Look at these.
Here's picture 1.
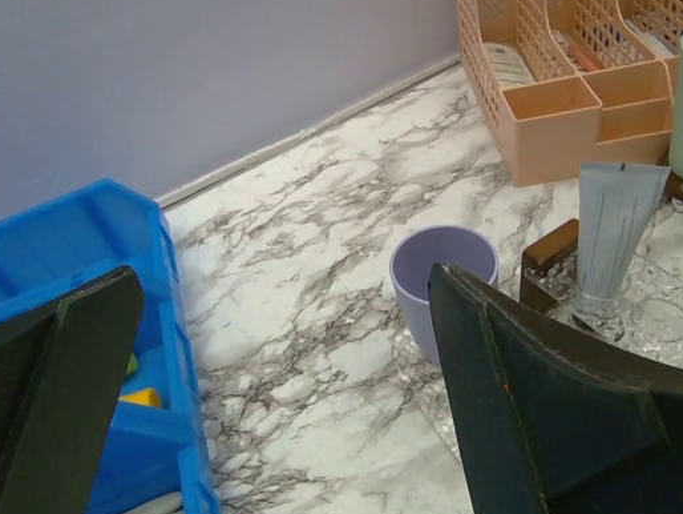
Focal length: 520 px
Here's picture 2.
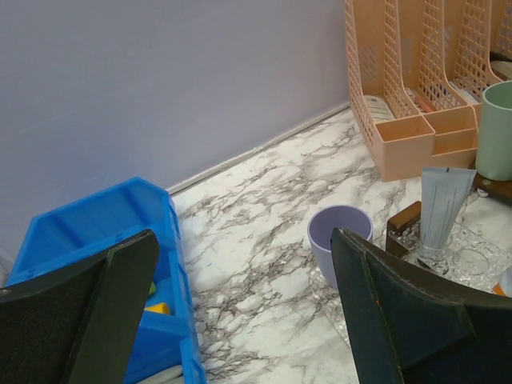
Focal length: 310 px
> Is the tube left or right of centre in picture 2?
right
